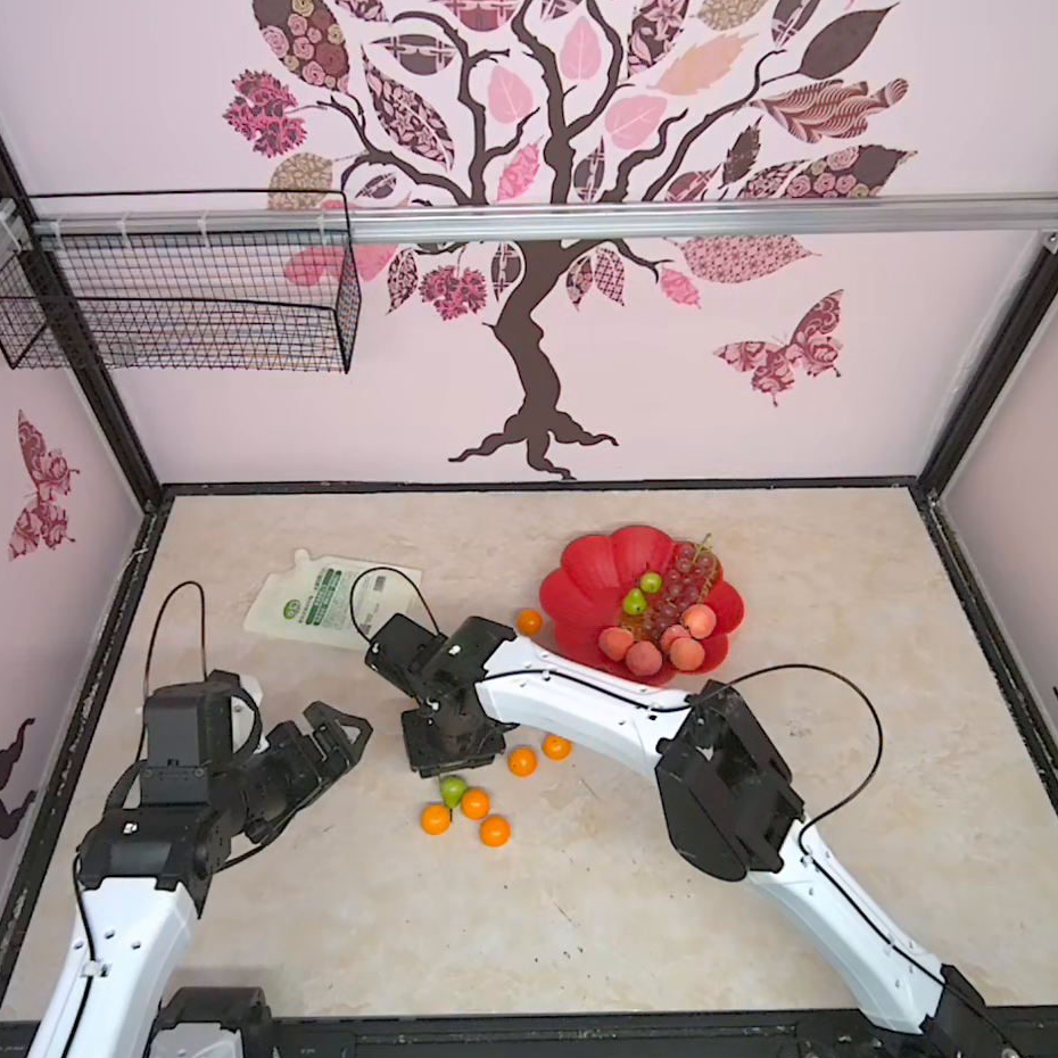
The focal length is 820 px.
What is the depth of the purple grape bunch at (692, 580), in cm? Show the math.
Actual size ≈ 12.7 cm
Edge pixels: (679, 625), (705, 535)
Size in pixels = √((705 − 679)² + (625 − 535)²) = 94 px
Distance from the camera = focal length × actual size / size in pixels = 820 × 12.7 / 94 = 110.8 cm
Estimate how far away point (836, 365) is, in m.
1.155
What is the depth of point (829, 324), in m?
1.097
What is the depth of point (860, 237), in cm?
99.5
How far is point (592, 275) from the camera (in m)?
1.029
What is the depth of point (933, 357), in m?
1.142
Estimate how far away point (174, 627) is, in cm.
108.0
